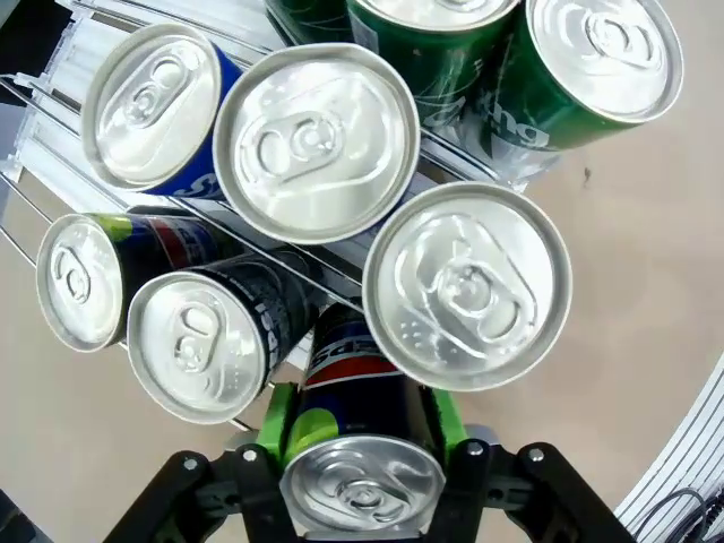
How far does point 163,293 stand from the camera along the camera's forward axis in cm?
12.1

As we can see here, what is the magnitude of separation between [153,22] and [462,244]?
10.99 inches

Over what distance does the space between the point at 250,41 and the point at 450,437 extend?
24.4 centimetres

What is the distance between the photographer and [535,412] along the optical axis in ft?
0.801

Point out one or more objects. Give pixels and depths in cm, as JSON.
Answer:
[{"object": "black can", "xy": [360, 481], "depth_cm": 10.5}]

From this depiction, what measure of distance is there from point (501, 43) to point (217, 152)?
8.8 cm

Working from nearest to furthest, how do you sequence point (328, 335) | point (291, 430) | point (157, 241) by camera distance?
point (291, 430) → point (157, 241) → point (328, 335)

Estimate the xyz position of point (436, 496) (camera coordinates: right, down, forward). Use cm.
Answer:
(2.1, 6.6, 10.7)

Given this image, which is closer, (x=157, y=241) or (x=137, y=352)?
(x=137, y=352)

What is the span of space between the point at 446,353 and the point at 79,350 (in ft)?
0.425

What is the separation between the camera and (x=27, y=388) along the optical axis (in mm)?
286

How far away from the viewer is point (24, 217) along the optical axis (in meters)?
0.262

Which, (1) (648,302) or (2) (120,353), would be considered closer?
(1) (648,302)

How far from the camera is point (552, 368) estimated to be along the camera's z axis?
23.9 cm

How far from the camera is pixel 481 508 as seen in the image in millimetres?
81

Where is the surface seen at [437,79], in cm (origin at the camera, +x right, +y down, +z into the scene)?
(2.4, -6.2, 12.0)

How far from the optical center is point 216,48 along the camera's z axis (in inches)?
3.76

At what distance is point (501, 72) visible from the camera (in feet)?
0.376
